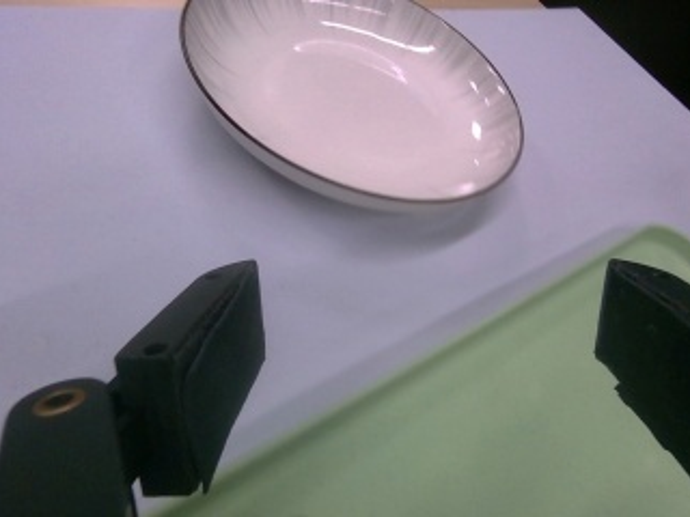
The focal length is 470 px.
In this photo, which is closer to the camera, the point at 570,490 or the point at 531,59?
the point at 570,490

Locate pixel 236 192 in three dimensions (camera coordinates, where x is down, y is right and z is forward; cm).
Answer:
(-2.9, -4.8, 21.3)

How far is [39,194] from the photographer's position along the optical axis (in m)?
0.19

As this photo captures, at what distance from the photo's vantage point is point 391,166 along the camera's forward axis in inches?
9.89

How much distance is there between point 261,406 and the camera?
0.542 ft

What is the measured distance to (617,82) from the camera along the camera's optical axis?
16.07 inches

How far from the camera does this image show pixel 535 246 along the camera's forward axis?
0.827 ft

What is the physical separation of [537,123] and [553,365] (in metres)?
0.19

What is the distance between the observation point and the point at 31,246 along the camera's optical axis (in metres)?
0.17

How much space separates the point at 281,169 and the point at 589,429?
6.73 inches

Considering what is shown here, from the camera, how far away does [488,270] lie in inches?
9.09

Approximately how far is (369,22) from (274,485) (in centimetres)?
26.3

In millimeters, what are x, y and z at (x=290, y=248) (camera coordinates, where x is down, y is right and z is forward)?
(-4, -23, 205)

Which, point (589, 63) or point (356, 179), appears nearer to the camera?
point (356, 179)

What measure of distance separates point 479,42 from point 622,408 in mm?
294

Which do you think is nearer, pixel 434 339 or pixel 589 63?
pixel 434 339

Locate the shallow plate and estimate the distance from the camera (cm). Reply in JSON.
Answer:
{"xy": [354, 98], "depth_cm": 27.5}

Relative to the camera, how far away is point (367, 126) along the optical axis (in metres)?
0.26
